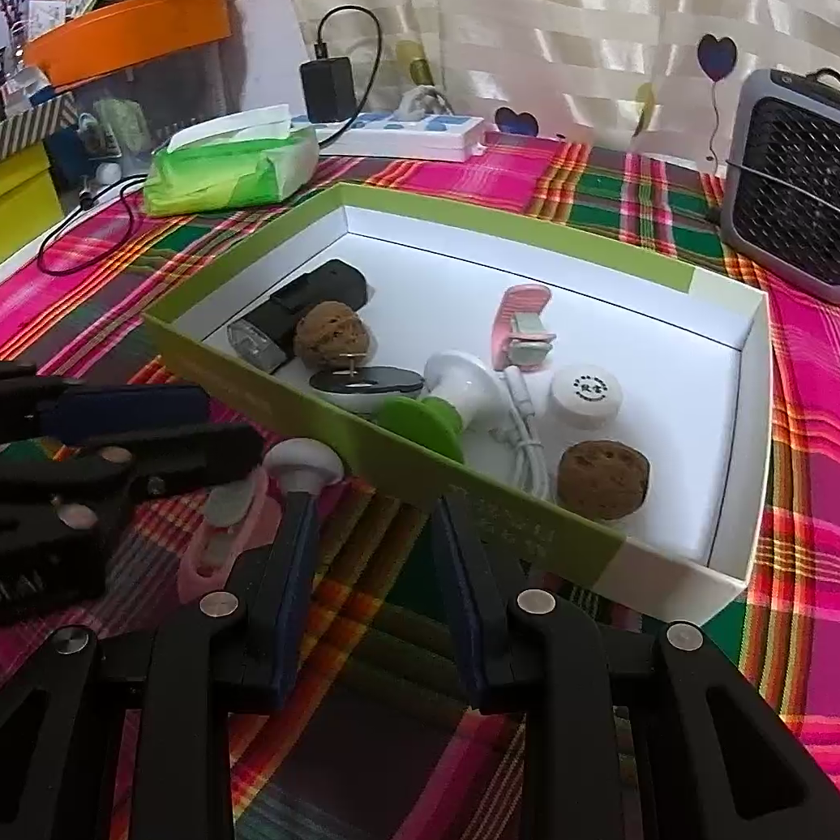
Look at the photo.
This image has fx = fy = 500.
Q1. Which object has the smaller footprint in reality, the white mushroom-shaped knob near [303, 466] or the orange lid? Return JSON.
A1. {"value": "white mushroom-shaped knob"}

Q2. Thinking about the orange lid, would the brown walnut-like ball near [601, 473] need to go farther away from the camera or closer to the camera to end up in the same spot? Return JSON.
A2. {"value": "farther"}

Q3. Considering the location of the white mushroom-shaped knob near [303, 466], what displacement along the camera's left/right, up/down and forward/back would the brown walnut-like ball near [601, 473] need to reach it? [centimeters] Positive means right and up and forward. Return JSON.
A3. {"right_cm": -8.9, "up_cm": 0.0, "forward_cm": 2.1}

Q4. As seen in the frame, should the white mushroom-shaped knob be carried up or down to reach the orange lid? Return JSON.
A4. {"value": "up"}

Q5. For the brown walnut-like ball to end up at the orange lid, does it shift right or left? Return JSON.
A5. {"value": "left"}

